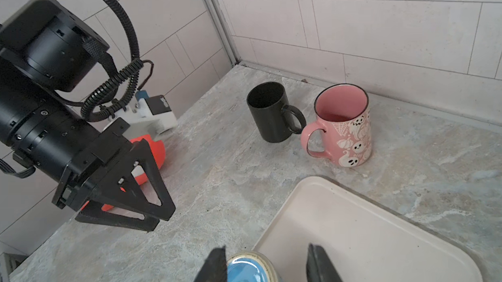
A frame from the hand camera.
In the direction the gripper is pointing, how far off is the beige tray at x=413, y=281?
Close to 6.3 in.

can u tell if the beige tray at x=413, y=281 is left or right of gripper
My answer: right.

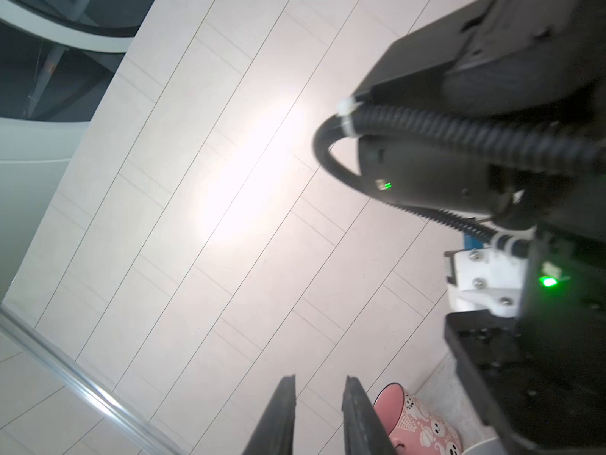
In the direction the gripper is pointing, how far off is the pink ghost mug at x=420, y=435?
Close to 5.8 in.

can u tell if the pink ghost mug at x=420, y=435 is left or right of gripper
My answer: right.

